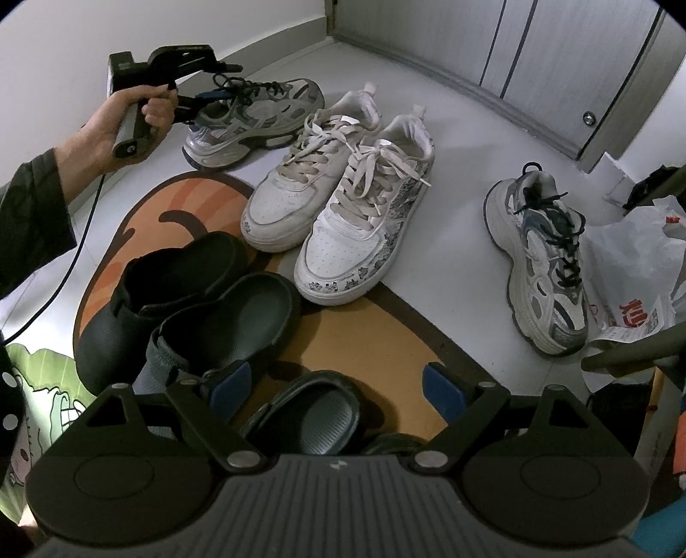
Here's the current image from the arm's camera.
more remote of the pale floor at pixel x=450, y=180 and the spot at x=328, y=359: the pale floor at pixel x=450, y=180
more remote of the orange mat at pixel x=369, y=344 and the spot at x=401, y=60: the spot at x=401, y=60
more remote of the spot at x=414, y=213 and the matching running shoe at pixel x=540, y=258: the spot at x=414, y=213
more remote of the spot at x=482, y=75 and the spot at x=173, y=506: the spot at x=482, y=75
more remote of the spot at x=349, y=205 and the spot at x=227, y=529: the spot at x=349, y=205
